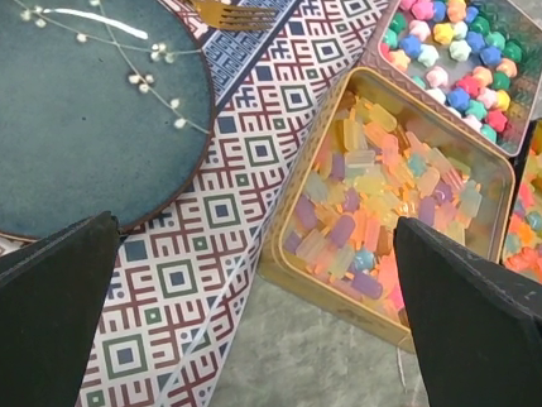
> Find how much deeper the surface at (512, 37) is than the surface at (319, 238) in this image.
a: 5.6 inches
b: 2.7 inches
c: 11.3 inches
a: 5.6 inches
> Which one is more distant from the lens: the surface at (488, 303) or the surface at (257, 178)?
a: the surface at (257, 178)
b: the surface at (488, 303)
a: the surface at (257, 178)
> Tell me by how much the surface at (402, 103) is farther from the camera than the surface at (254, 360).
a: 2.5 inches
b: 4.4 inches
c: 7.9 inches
a: 2.5 inches
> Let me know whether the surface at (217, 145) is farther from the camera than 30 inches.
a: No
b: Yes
a: No
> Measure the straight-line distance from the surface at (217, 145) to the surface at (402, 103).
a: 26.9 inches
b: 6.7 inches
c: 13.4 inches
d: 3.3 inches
b: 6.7 inches
